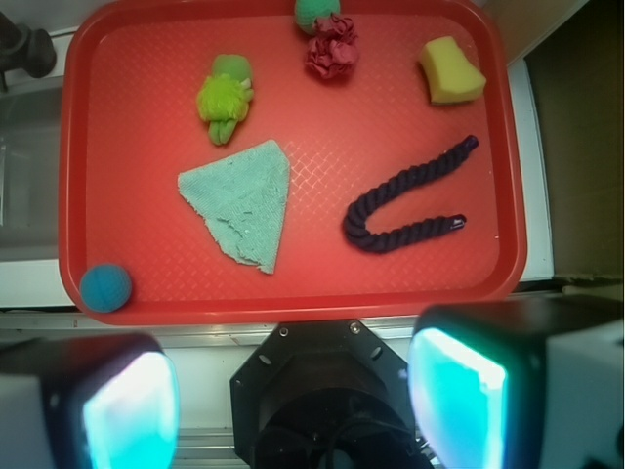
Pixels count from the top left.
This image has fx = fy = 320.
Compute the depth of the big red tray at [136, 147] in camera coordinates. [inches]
11.1 inches

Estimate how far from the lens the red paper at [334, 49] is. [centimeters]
25.6 centimeters

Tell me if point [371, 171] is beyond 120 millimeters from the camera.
Yes

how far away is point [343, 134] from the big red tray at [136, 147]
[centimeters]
18.6 centimeters

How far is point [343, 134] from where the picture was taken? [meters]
0.287 meters

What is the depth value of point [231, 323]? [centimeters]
27.7 centimeters

